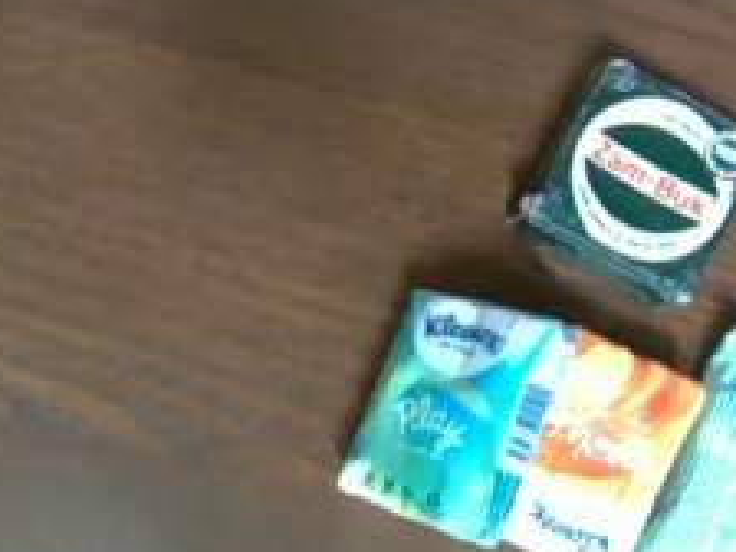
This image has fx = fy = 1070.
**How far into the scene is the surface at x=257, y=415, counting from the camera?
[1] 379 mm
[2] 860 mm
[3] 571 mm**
[1]

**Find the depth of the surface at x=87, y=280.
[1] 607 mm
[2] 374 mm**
[2]

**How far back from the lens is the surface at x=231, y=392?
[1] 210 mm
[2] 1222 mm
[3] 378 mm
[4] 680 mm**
[3]

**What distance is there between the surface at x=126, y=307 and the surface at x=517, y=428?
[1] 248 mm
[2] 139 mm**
[2]

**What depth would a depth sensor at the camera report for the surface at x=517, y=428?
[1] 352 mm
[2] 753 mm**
[1]

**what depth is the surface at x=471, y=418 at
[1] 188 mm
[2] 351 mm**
[2]

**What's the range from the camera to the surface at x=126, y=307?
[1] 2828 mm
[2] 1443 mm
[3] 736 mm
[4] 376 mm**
[4]

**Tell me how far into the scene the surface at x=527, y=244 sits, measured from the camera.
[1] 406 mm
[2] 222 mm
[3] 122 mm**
[1]

